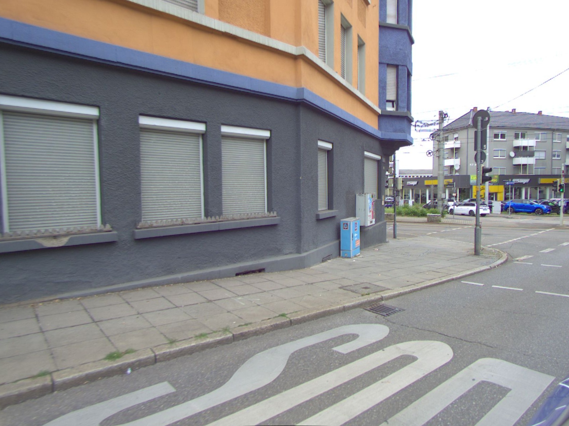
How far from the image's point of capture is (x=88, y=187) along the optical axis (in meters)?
5.39

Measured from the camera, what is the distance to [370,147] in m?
12.7

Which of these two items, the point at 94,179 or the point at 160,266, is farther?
the point at 160,266

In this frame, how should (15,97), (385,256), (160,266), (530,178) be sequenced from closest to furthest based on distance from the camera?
(15,97) < (160,266) < (385,256) < (530,178)

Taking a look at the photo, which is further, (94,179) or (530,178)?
(530,178)

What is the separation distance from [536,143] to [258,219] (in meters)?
64.8

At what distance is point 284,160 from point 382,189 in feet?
26.1

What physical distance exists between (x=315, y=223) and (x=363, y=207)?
3.35 meters

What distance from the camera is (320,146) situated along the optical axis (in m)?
8.88

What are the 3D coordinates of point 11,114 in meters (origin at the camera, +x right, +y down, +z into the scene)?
(-3.65, -1.26, 4.73)

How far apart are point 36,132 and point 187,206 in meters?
2.47

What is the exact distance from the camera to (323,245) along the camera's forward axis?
8953 millimetres

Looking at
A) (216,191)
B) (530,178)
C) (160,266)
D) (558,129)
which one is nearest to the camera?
(160,266)

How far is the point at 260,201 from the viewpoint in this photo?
7459 mm

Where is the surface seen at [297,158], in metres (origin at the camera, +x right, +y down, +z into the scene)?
(0.28, -1.16, 7.82)

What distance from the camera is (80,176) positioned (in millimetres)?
5312

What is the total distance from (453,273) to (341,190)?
363 centimetres

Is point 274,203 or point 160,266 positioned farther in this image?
point 274,203

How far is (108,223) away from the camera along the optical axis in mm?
5395

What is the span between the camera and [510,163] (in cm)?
5695

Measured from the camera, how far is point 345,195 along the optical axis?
10.5m

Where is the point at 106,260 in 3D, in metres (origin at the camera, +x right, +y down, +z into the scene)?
(-2.71, 0.70, 5.39)

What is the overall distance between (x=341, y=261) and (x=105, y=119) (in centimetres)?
609
